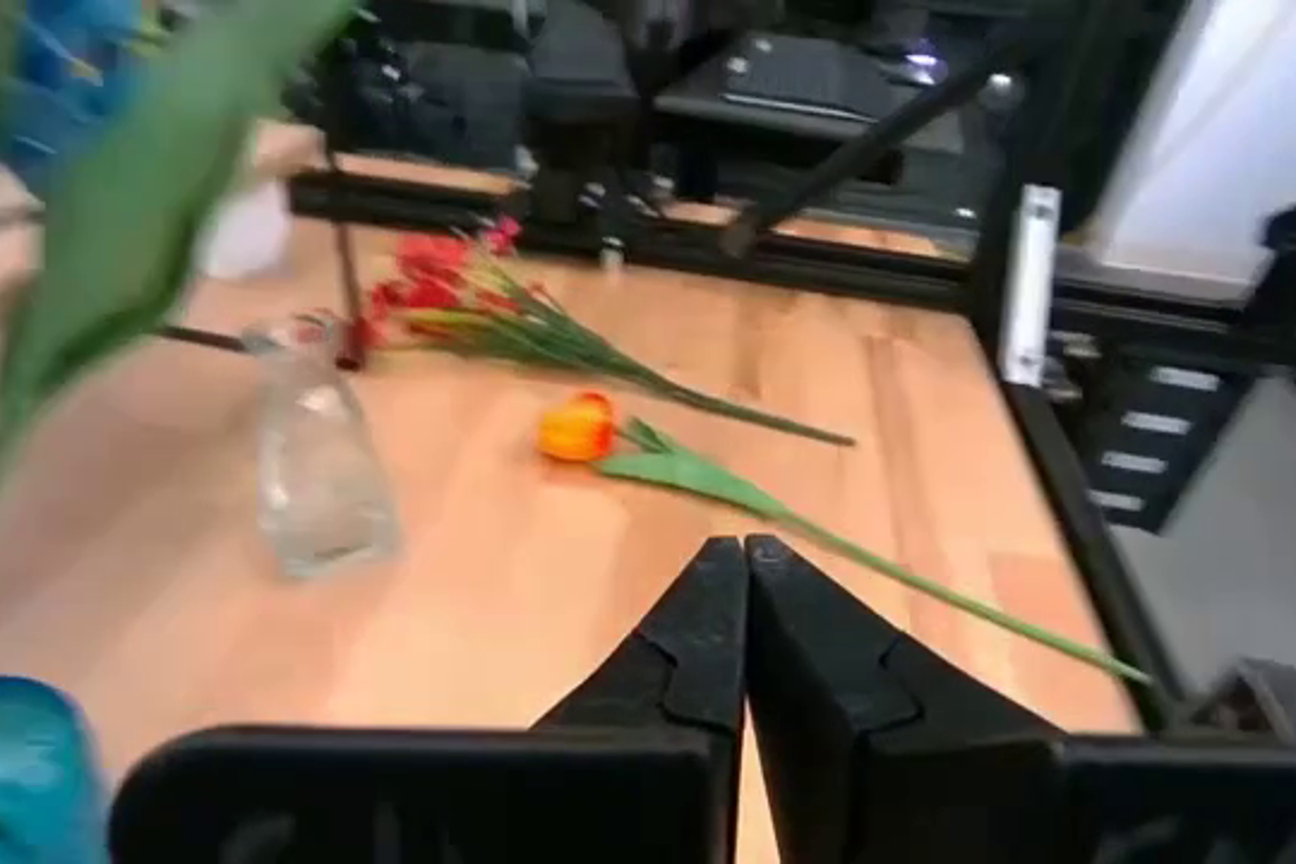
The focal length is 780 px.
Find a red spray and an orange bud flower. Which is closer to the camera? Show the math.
Red spray: at (438, 272), depth ≈ 54.8 cm
Orange bud flower: at (572, 430), depth ≈ 42.1 cm
Comparison: 42.1 < 54.8
Closer: orange bud flower
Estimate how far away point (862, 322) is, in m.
0.615
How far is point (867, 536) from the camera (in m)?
0.409
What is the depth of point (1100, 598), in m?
0.388
